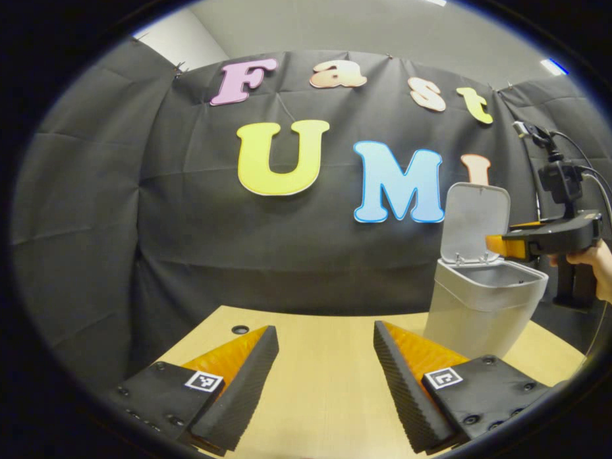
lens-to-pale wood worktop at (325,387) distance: 0.353 m
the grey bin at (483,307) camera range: 0.239 m
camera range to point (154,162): 0.753 m
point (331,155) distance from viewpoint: 0.702 m
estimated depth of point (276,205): 0.732 m
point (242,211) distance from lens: 0.743 m
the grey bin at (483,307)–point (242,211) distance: 0.767 m
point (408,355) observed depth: 0.086 m
